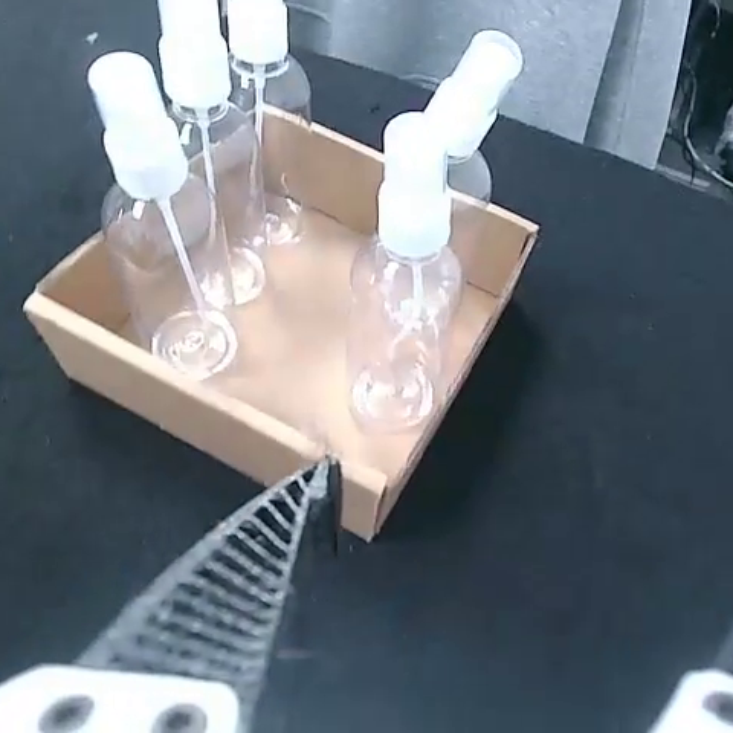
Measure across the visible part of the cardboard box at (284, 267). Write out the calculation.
Real size ≈ 14.9 cm
Edges: (190, 444), (352, 143)
Size in the image = √((352 − 190)² + (444 − 143)²) = 342 px
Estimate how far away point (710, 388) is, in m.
0.311
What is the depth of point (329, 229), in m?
0.347
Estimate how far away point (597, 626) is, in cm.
25.6
